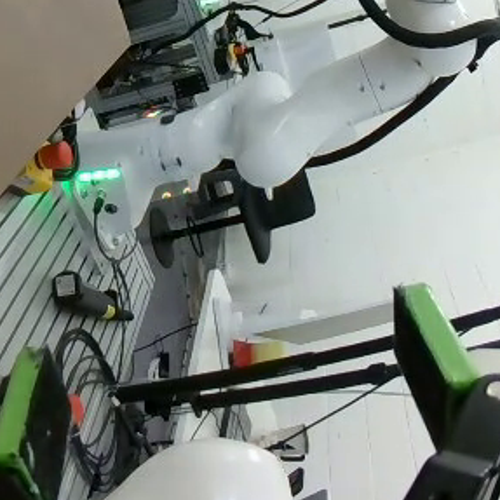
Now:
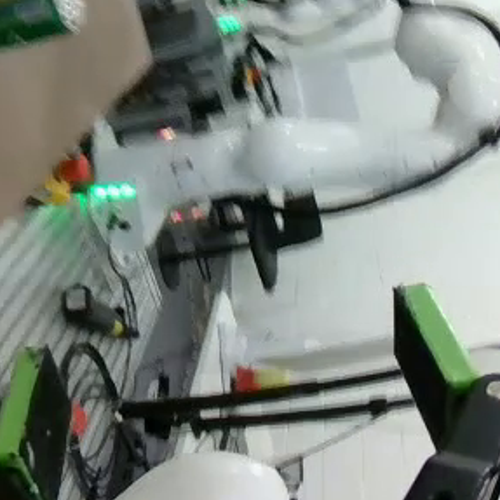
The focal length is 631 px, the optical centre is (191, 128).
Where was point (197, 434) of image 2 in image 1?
[198, 413]
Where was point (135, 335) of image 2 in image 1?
[128, 317]
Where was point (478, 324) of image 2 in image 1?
[475, 291]
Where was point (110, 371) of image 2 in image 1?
[106, 355]
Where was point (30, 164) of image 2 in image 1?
[12, 153]
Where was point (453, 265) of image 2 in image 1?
[446, 231]
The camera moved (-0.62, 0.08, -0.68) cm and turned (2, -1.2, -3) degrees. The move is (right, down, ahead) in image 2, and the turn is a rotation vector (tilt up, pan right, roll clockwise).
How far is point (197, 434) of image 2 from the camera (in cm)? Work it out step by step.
In image 1: (198, 413)
Lens distortion: too large to triangulate
Depth ~ 105.2 cm
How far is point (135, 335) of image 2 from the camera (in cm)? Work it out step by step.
In image 1: (128, 317)
Lens distortion: too large to triangulate
Depth ~ 113.4 cm
